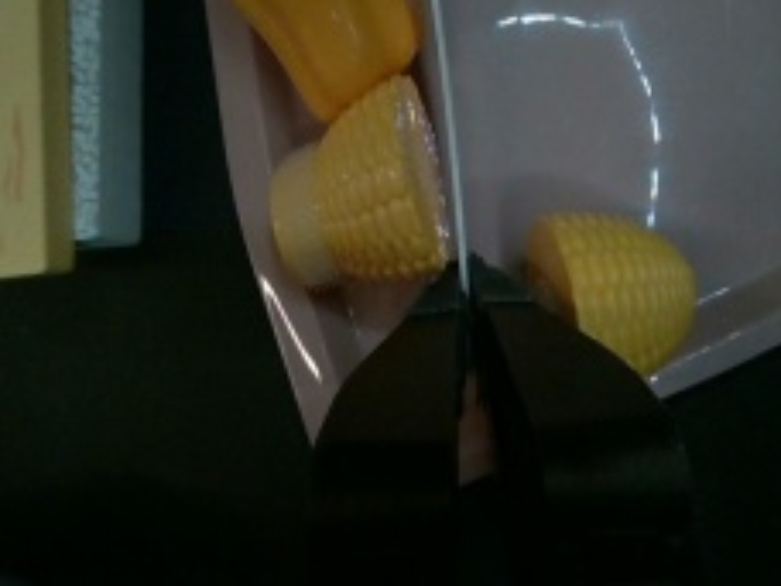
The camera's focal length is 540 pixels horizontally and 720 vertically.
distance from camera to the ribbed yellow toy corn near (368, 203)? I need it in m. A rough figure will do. 0.12 m.
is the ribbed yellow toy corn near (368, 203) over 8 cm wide No.
